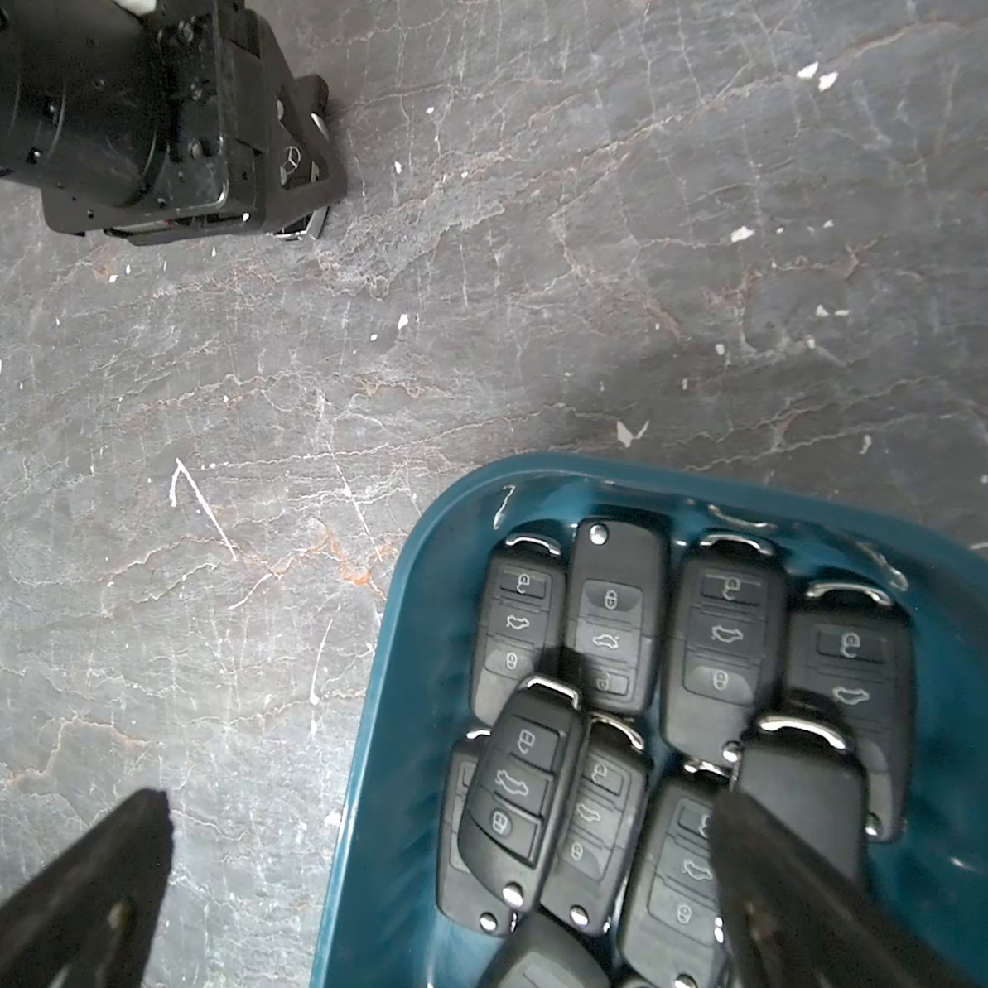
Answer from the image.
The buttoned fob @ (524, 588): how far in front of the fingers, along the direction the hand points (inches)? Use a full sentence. The remaining forward travel before the fingers are even with the buttoned fob @ (524, 588) is 4.2 inches.
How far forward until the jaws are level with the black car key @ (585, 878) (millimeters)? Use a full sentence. To be level with the black car key @ (585, 878), the gripper must still advance 55 millimeters.
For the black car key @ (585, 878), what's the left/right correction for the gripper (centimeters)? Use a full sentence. Compared with the fingertips, the black car key @ (585, 878) sits off to the side by 4.7 centimeters right.
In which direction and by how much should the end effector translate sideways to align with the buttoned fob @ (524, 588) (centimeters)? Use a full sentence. The lateral offset of the buttoned fob @ (524, 588) from the gripper fingertips is 2.6 centimeters right.
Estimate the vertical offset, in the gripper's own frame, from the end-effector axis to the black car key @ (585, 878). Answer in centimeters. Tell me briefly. Go 10.7 centimeters down.
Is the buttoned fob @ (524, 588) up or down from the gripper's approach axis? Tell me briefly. It's down in the gripper's frame.
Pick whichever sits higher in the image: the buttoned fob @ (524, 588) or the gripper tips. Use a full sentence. In the image, the buttoned fob @ (524, 588) appears higher than the gripper tips.
